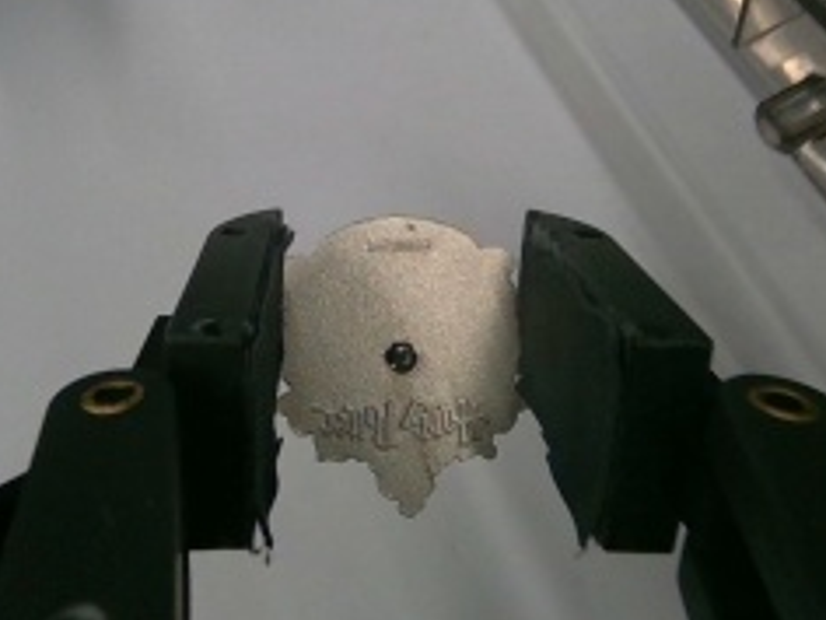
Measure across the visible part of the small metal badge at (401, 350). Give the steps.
Actual span ≈ 3.3 cm
Opposite edges: (393, 498), (410, 218)
Span in the image = √((410 - 393)² + (498 - 218)²) = 281 px
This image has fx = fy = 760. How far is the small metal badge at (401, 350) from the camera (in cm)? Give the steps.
Distance from the camera = focal length · actual span / span in the image = 760 · 3.3 / 281 = 8.9 cm
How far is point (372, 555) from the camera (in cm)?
15.6
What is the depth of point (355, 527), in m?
0.16
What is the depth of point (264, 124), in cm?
20.4
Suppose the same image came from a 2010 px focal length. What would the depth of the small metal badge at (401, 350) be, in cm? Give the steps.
Distance from the camera = focal length · actual span / span in the image = 2010 · 3.3 / 281 = 23.6 cm
